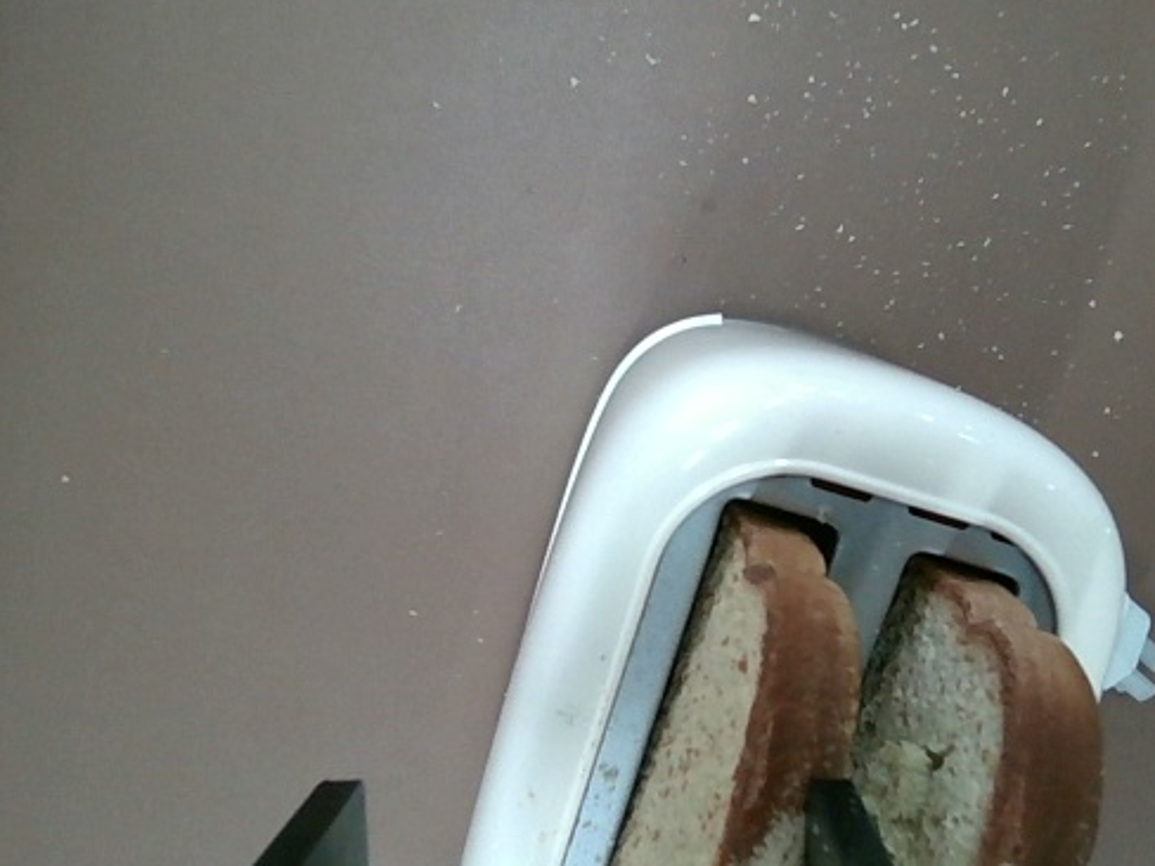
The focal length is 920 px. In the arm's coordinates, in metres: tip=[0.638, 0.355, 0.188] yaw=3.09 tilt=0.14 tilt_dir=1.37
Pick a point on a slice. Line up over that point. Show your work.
Slice: pixel (763, 696)
Spot straight below the gripper: (598, 721)
Offset right in the image ≈ 0.029 m
Offset up in the image ≈ 0.031 m
Image right, in the arm's axes = (cos(yaw), sin(yaw)) = (cos(3.09), sin(3.09)) = (-0.999, 0.052)
Image up, in the arm's axes = (-sin(yaw), cos(yaw)) = (-0.052, -0.999)
Move = offset right × image right + offset up × image up = 0.029 × (-0.999, 0.052) + 0.031 × (-0.052, -0.999) = (-0.031, -0.029) m
Goal = tip + move = (0.638, 0.355) + (-0.031, -0.029) = (0.607, 0.326) m
Distance to move = √((-0.031)² + (-0.029)²) = 0.042 m
Already lined up (within 0.02 m)? 0.042 ≥ 0.02, so no
